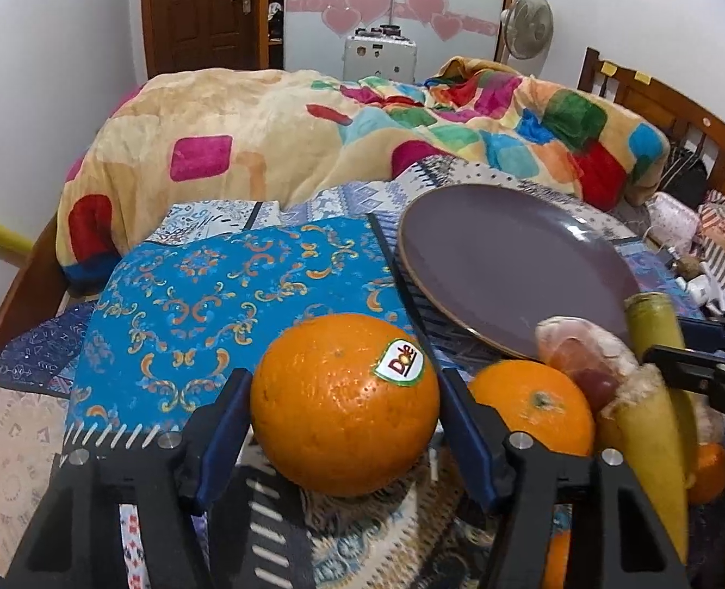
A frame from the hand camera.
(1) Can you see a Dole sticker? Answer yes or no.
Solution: yes
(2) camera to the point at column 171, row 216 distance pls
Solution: 33.1 cm
